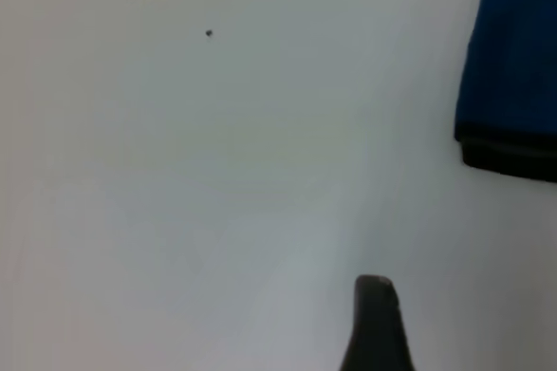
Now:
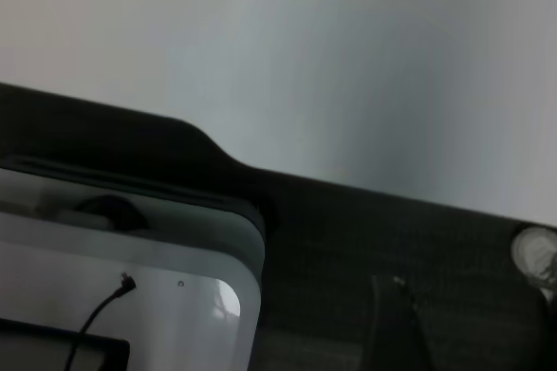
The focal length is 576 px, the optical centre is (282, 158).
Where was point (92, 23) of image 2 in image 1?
[91, 318]
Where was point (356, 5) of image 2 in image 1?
[423, 334]
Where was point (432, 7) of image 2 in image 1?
[527, 349]
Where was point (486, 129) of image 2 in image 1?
out of view
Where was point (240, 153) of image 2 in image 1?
out of view
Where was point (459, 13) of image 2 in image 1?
out of view
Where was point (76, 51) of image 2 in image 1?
[65, 350]
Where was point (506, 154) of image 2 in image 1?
out of view
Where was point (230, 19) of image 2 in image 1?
[258, 332]
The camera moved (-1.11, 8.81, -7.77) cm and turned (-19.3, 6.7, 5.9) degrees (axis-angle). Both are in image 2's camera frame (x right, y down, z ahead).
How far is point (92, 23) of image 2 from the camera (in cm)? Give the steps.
In image 1: (91, 318)
Lens distortion: small
Corrected for the turn = (91, 318) rotated by (19.3, -6.7, -5.9) degrees = (30, 145)
Shift in y = 145 - 23 = 122 px
Pixels from centre = 145 - 158 = -13 px
Depth = (focal length · move down - pixels from centre · move ahead) / shift = (576 · 8.81 - (-13) · (-7.77)) / 122 = (5074.56 - 101.01) / 122 = 4973.55 / 122 = 40.8 cm
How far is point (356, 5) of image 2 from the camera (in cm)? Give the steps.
In image 1: (423, 334)
Lens distortion: small
Corrected for the turn = (423, 334) rotated by (19.3, -6.7, -5.9) degrees = (355, 122)
Shift in y = 122 - 5 = 117 px
Pixels from centre = 122 - 158 = -36 px
Depth = (focal length · move down - pixels from centre · move ahead) / shift = (576 · 8.81 - (-36) · (-7.77)) / 117 = (5074.56 - 279.72) / 117 = 4794.84 / 117 = 41.0 cm
